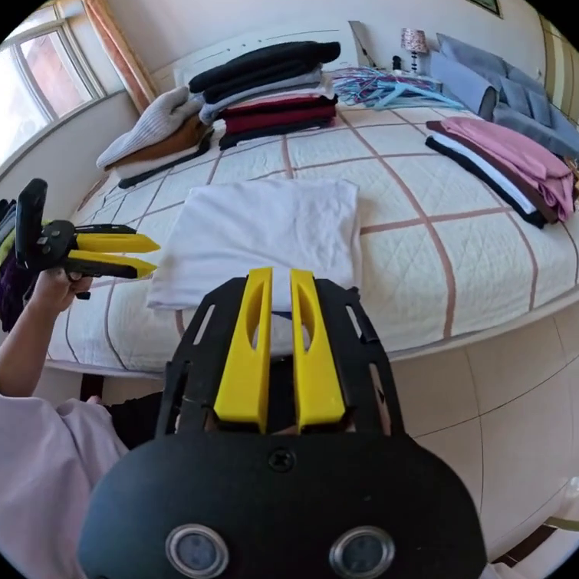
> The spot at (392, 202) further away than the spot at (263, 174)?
No
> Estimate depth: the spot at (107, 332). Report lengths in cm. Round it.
Approximately 28 centimeters
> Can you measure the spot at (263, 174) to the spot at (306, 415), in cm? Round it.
Approximately 39 centimeters
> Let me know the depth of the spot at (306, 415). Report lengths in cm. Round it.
Approximately 6 centimeters
